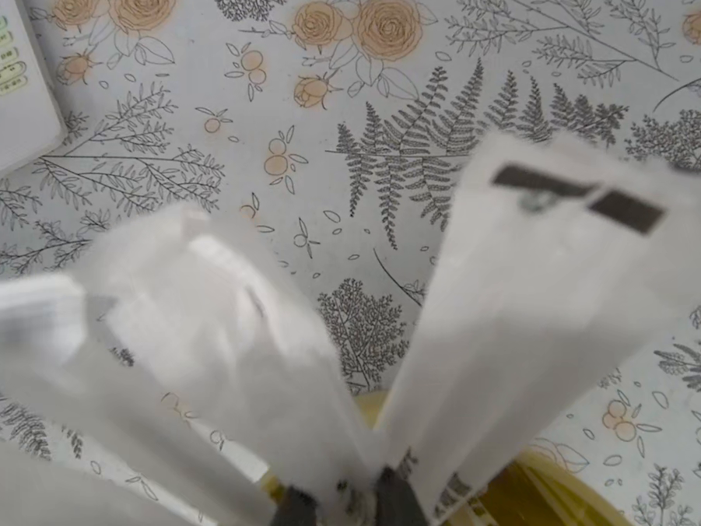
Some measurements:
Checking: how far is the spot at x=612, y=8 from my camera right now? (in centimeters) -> 28.5 cm.
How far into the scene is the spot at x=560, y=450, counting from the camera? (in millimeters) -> The camera is 259 mm from the spot at x=560, y=450.
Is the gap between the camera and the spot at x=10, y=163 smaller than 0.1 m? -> no
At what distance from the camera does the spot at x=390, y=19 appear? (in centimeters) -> Approximately 29.0 cm.
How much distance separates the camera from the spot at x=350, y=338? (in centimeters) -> 27.0 cm or so.
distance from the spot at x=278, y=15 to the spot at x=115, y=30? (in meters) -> Straight line: 0.097 m.
